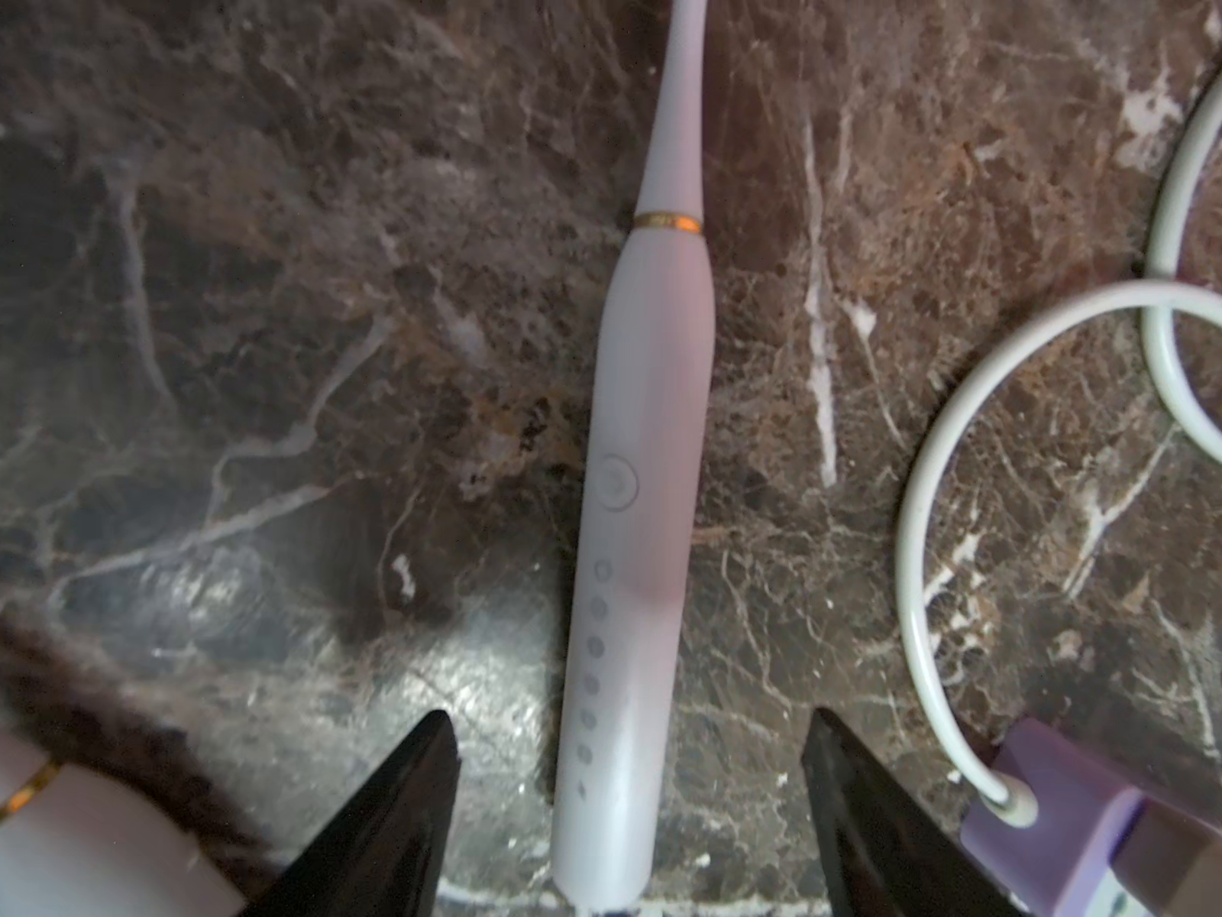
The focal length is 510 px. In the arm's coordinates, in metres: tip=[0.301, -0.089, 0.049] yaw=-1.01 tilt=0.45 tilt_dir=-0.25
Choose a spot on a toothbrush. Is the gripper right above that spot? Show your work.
Toothbrush: at (657, 332)
Where the gripper would land: (608, 698)
Error right in the picture ≈ 0.010 m
Error up in the picture ≈ 0.069 m
Picture right, in the arm's axes = (cos(yaw), sin(yaw)) = (cos(-1.01), sin(-1.01)) = (0.532, -0.847)
Picture up, in the arm's axes = (-sin(yaw), cos(yaw)) = (0.847, 0.532)
Move = error right × picture right + error up × picture up = 0.010 × (0.532, -0.847) + 0.069 × (0.847, 0.532) = (0.064, 0.028) m
New position = tip + move = (0.301, -0.089) + (0.064, 0.028) = (0.365, -0.061) m
Distance to move = √(0.064² + 0.028²) = 0.070 m
Lined up (within 0.02 m)? 0.070 ≥ 0.02, so no
